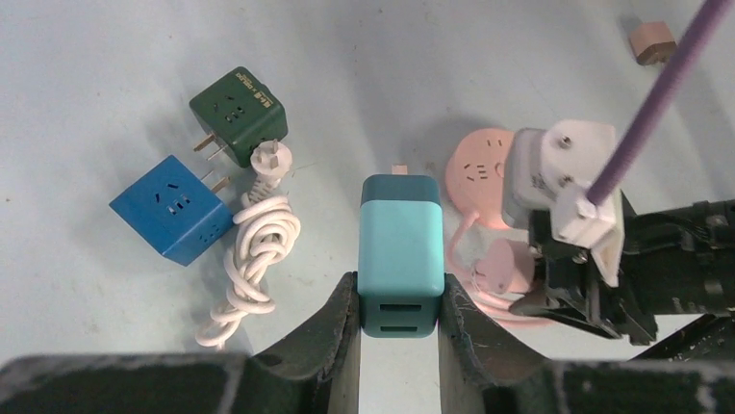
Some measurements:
width of the plug at [177, 214]? Answer in a sentence.

From the image, the width of the plug at [177, 214] is estimated at 7.3 cm.

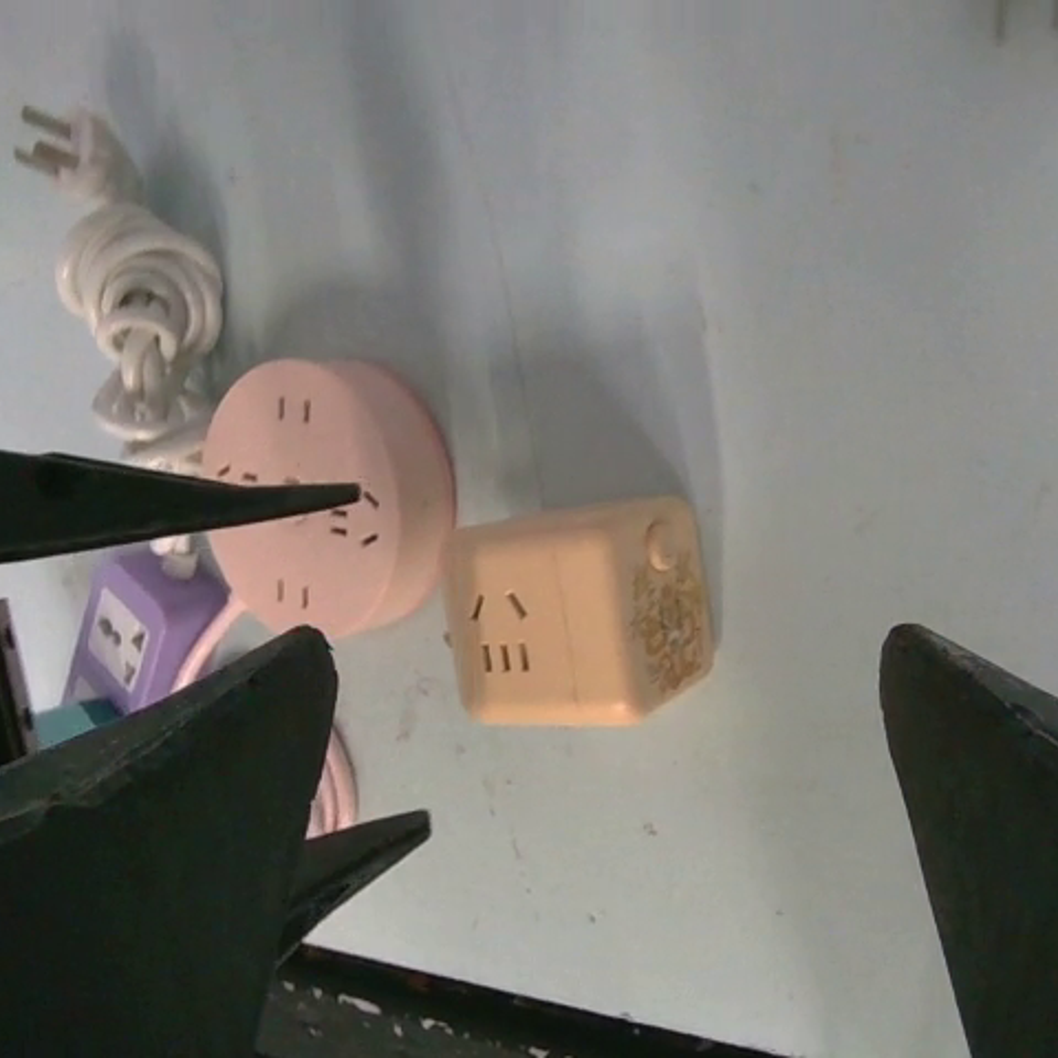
width of the beige cube plug? Answer in a sentence.

From the image, the width of the beige cube plug is estimated at 7.4 cm.

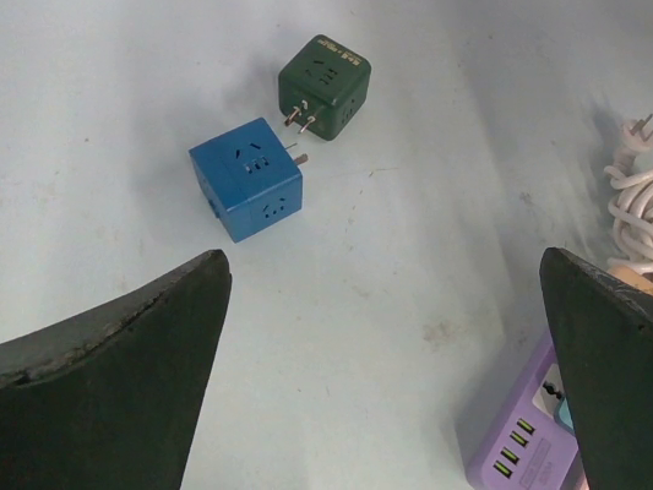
width of the dark green cube? Answer in a sentence.

From the image, the width of the dark green cube is estimated at 7.0 cm.

